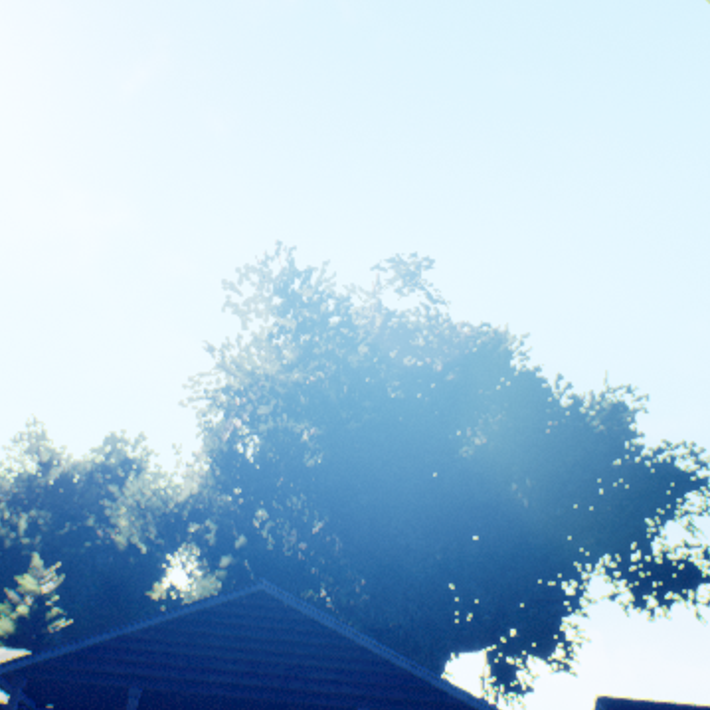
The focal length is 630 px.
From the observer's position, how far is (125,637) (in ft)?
49.7

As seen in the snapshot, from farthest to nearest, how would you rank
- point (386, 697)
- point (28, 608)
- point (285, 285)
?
1. point (28, 608)
2. point (285, 285)
3. point (386, 697)

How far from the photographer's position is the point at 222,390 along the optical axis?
30084 millimetres

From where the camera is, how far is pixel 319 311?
33184 millimetres

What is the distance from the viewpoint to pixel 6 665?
551 inches

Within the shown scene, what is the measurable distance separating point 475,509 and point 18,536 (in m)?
43.7

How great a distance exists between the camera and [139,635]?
49.9 ft

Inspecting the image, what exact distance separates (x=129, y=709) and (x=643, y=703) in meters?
26.6

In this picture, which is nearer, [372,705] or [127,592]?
[372,705]

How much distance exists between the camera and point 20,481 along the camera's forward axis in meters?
67.7

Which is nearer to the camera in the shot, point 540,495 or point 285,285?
point 285,285

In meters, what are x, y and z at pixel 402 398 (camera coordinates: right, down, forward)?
(2.65, 2.30, 38.65)

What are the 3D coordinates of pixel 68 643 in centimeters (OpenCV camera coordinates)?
(-624, 610, 1432)

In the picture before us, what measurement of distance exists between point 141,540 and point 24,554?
108 feet

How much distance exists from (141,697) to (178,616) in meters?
2.28

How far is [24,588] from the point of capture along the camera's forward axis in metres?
43.4

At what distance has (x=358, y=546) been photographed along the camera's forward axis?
33.8 metres

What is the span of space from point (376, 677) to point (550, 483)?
24034 mm

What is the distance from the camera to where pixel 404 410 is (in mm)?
34721

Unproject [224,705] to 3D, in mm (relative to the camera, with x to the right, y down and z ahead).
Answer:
(-3116, 7929, 15918)

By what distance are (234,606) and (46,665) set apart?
13.8 ft

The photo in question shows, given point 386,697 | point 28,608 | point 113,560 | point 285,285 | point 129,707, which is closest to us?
point 129,707

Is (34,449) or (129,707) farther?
(34,449)
